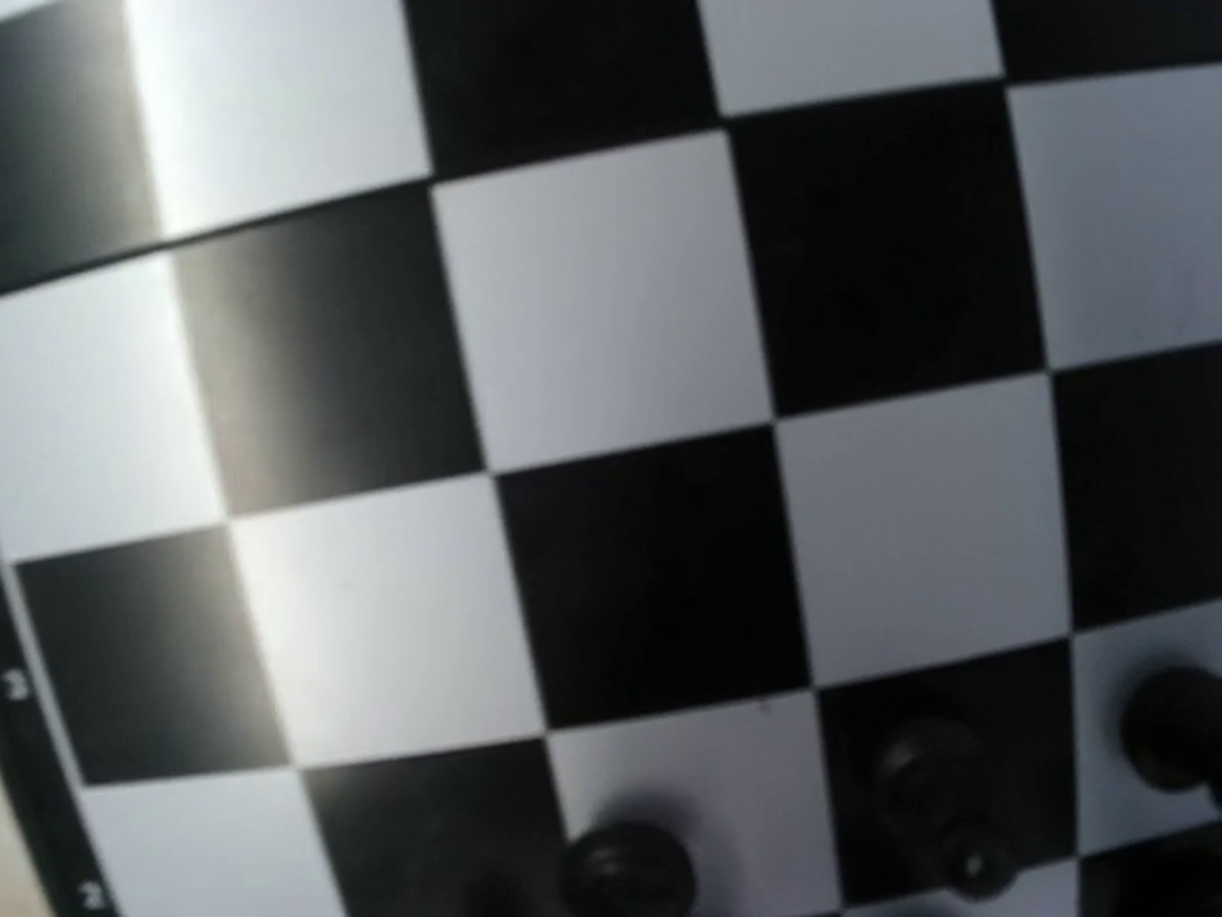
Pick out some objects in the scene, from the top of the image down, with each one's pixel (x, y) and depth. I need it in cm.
- black and white chessboard: [443, 444], 10.6 cm
- black chess piece: [1171, 726], 10.3 cm
- black chess piece: [932, 778], 10.6 cm
- black chess piece: [617, 870], 10.2 cm

